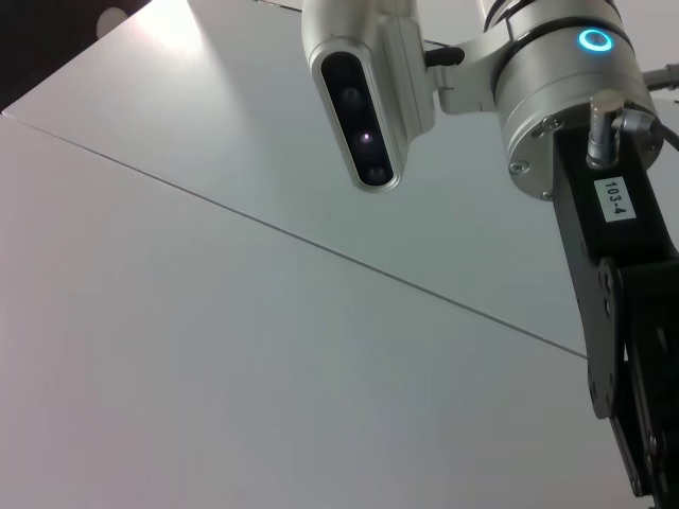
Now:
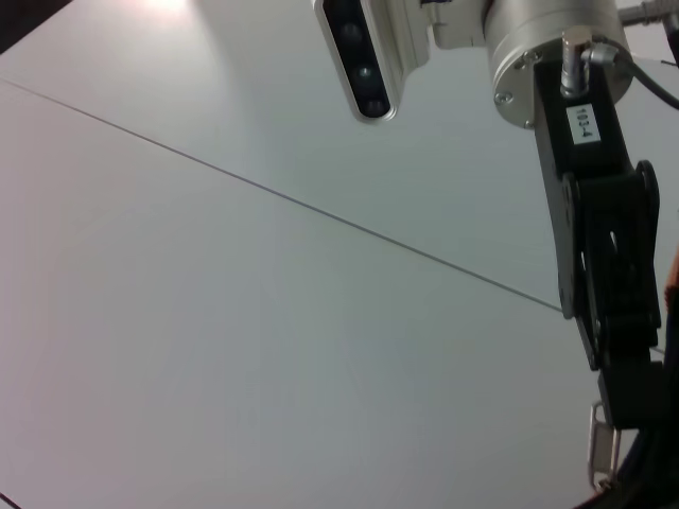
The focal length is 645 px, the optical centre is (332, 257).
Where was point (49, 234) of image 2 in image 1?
[59, 274]
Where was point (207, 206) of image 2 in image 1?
[218, 246]
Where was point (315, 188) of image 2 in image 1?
[327, 228]
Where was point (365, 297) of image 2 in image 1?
[376, 340]
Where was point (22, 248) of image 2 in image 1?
[33, 288]
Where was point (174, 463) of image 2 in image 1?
out of view
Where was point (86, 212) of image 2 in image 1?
[97, 252]
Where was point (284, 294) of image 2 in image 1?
[294, 336]
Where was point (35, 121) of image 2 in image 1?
[51, 161]
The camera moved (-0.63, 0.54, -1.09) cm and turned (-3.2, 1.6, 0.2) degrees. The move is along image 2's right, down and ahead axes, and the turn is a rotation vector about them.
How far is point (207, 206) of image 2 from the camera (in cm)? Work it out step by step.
In image 1: (218, 246)
Lens distortion: small
Without the rotation = (218, 246) rotated by (3.2, -1.6, -0.2) degrees = (199, 210)
Disparity in x = 199 − 207 = -8 px, too small to triangulate
Estimated depth ≈ 67.0 cm
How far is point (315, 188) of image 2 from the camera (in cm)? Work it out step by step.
In image 1: (327, 228)
Lens distortion: small
Without the rotation = (327, 228) rotated by (3.2, -1.6, -0.2) degrees = (309, 192)
Disparity in x = 309 − 315 = -6 px, too small to triangulate
Estimated depth ≈ 66.9 cm
